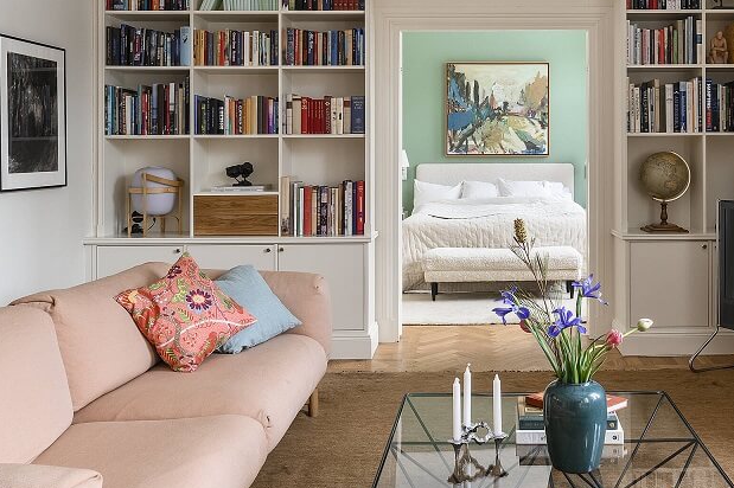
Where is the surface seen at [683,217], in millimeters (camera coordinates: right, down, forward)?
(1944, -158, 4854)

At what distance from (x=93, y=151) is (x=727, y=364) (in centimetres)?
376

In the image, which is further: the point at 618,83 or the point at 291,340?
the point at 618,83

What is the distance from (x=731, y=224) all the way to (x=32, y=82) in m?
3.57

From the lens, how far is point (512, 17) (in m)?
4.84

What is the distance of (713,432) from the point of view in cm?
331

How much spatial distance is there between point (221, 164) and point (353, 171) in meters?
0.82

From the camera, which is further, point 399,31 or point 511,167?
point 511,167

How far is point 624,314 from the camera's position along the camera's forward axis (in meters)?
4.68

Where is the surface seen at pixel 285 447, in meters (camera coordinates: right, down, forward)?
(-0.30, 0.78, 3.38)

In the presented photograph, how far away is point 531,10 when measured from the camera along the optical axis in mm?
4819

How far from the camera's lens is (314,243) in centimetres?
475

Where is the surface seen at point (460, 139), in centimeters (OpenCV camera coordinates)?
(98, -110, 845)

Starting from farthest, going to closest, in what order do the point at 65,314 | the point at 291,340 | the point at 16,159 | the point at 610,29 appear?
the point at 610,29 → the point at 16,159 → the point at 291,340 → the point at 65,314

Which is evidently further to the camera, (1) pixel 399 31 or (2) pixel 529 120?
(2) pixel 529 120

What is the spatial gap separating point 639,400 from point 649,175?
2240mm

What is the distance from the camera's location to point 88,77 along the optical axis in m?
4.83

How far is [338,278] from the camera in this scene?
4770 millimetres

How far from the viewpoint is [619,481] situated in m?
2.11

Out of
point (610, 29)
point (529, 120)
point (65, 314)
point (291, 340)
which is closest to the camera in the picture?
point (65, 314)

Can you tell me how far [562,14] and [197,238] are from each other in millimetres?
2521

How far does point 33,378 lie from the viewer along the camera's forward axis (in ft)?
7.80

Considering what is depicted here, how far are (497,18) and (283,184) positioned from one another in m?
1.62
